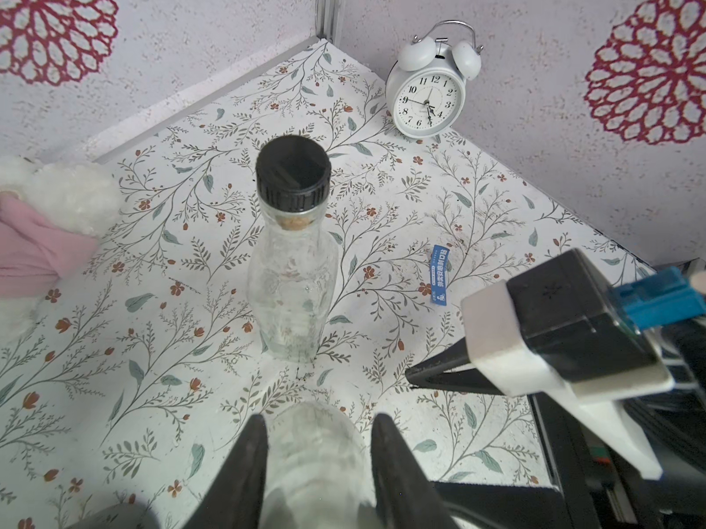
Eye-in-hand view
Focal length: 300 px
Question: Depth estimate for pixel x=32, y=128, please. A rough figure will do. Spell it out.
Answer: Thirty-four centimetres.

Question: depth of pixel x=62, y=153
A rough figure will do. Spell it out.
Answer: Thirty-eight centimetres.

Question: what's the real distance pixel x=651, y=16 to pixel x=212, y=369
A rough figure will do. Spell it out.
Answer: Sixty-two centimetres.

Question: What is the distance between the camera and pixel x=651, y=16? A rough figure will do. Spell it out.
Answer: Thirty-seven centimetres.

Question: What's the distance to pixel x=197, y=42 from the camera position? A rough figure will do. Spell it out.
Answer: Forty-four centimetres.

Question: Which has more distance from the camera: pixel x=652, y=27 or pixel x=212, y=369?
Answer: Pixel x=652, y=27.

Question: Work out how far pixel x=25, y=224 is from the camera's viewpoint. A rough figure will do. Spell it out.
Answer: Twenty-four centimetres.

Question: I need the actual distance from pixel x=32, y=128 to pixel x=197, y=42, not the on-screen one. A rough figure will do. Spell it out.
Answer: Twenty-six centimetres.

